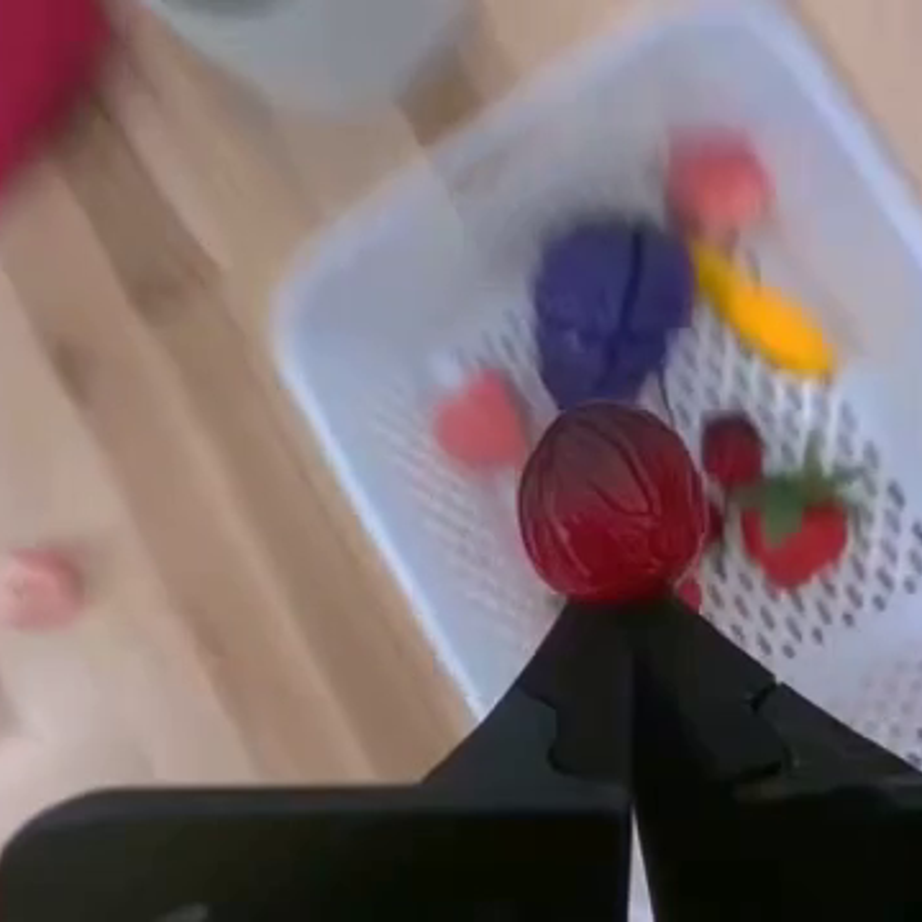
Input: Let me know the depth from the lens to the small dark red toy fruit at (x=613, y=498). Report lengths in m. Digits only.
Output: 0.098
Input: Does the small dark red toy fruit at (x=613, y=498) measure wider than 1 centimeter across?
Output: yes
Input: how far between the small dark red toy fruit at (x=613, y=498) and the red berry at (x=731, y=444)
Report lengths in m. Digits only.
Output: 0.179
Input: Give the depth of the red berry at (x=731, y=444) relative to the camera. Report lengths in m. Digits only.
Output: 0.269
